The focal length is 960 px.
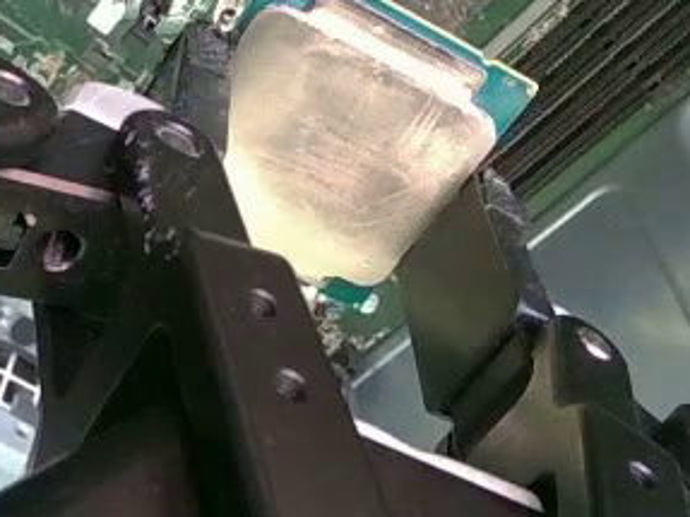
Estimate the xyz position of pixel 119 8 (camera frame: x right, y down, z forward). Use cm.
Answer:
(-5.9, -6.6, 24.4)

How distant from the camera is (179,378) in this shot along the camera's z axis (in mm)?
83

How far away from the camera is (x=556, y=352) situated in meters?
0.120

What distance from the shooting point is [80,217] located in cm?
10.4

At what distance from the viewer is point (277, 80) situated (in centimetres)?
13.8

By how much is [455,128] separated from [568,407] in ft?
0.173

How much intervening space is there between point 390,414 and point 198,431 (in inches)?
9.84

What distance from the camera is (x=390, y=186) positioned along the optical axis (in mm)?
151

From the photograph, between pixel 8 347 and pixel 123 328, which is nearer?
pixel 123 328

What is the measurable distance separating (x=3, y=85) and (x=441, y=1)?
0.593ft

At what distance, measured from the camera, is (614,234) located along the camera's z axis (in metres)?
0.285

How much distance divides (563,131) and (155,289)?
0.221 m

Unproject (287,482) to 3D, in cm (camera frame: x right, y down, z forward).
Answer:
(-0.4, 1.6, 7.0)

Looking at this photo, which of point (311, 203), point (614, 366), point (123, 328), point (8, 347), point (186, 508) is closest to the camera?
point (186, 508)

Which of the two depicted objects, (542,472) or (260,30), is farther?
(260,30)

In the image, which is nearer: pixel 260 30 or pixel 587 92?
pixel 260 30

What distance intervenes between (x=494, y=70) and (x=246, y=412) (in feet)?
0.279

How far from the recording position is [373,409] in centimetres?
33.1

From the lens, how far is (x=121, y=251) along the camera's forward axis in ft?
0.343

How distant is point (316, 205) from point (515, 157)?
0.156 meters

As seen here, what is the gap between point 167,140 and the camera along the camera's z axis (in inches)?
4.37

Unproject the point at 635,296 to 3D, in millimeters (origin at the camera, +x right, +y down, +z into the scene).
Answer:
(78, 10, 265)

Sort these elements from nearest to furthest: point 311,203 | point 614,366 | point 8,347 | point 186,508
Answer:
point 186,508 → point 614,366 → point 311,203 → point 8,347
